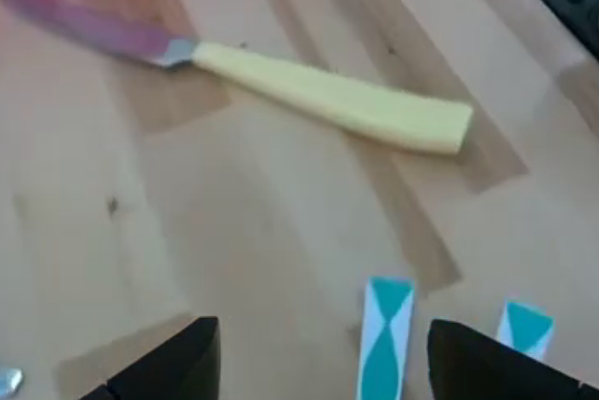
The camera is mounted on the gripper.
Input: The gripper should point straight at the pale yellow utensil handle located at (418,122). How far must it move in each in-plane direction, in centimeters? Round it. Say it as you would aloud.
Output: right: four centimetres, up: three centimetres
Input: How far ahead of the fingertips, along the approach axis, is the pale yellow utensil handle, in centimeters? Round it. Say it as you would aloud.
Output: ten centimetres
